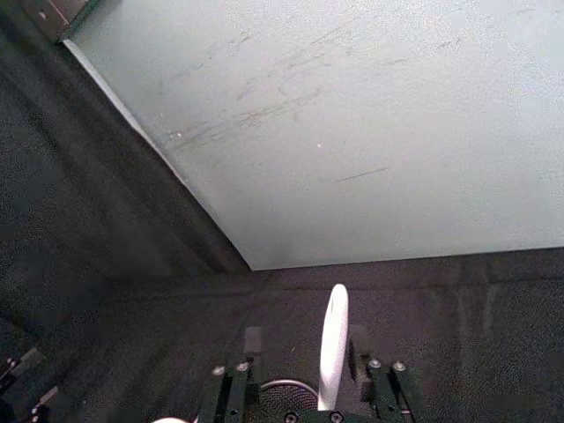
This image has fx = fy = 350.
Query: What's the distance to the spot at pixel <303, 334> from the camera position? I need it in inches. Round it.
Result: Close to 15 in.
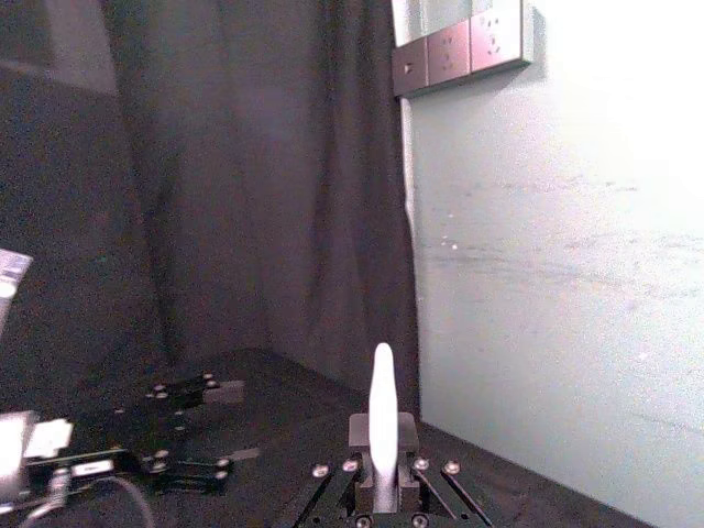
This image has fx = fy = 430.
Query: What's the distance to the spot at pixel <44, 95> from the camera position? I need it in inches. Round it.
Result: Close to 24 in.
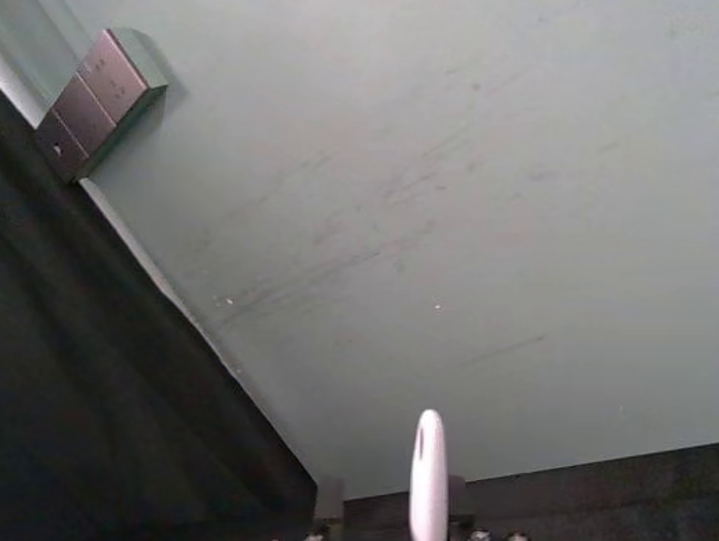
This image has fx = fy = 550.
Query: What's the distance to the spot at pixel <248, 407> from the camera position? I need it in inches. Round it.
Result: Close to 37 in.
